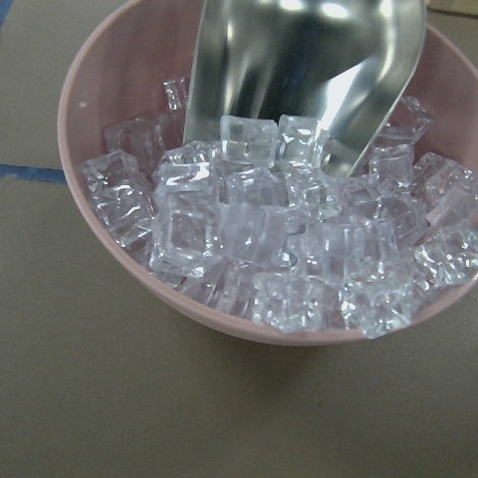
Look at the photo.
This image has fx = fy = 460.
<question>False or true: from the camera, it is false that the ice at [250, 139] is left of the scoop at [334, 62]?
a) true
b) false</question>
<answer>b</answer>
<question>With only leftward moves allowed in the camera's view, which of the ice at [250, 139] or the scoop at [334, 62] should be moved to close the gap between them?
a) the ice
b) the scoop</question>
<answer>b</answer>
